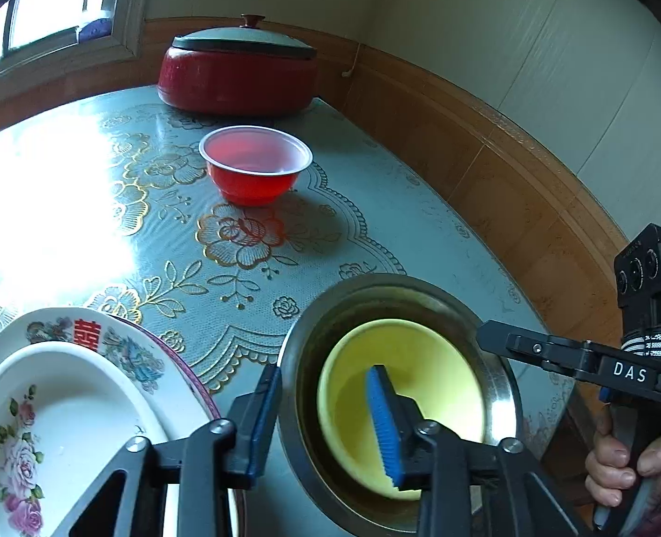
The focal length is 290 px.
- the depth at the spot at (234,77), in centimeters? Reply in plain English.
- The scene depth at the spot at (234,77) is 37 centimetres.
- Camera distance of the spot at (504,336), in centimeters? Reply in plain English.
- From the lens, the spot at (504,336) is about 14 centimetres away.
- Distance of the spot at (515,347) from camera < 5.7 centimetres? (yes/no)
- no
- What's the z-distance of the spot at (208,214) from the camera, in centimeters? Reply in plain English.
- Along the camera's viewing axis, the spot at (208,214) is 27 centimetres out.
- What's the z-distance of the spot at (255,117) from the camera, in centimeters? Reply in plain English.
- The range from the camera to the spot at (255,117) is 46 centimetres.
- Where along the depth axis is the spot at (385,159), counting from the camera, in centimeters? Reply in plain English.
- From the lens, the spot at (385,159) is about 49 centimetres away.
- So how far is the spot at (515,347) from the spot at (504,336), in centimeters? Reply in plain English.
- The real-world distance between the spot at (515,347) and the spot at (504,336) is approximately 1 centimetre.
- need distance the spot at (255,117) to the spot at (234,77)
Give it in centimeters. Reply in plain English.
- In the real scene, the spot at (255,117) and the spot at (234,77) are separated by 9 centimetres, point to point.
